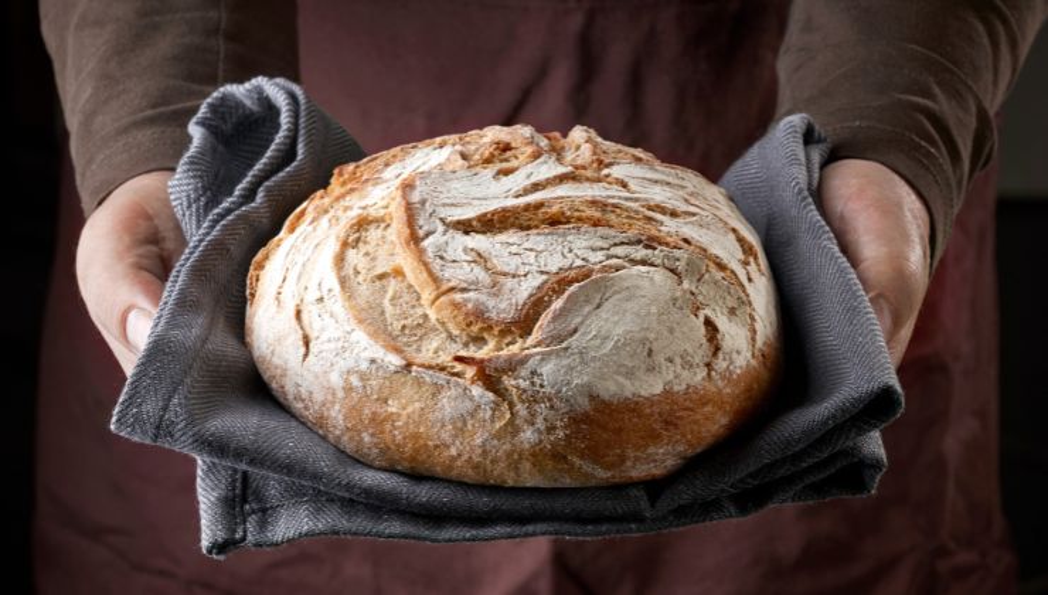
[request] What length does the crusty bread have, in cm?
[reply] 23.9cm
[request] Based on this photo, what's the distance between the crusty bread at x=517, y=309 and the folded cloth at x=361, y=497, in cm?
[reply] 10.9cm
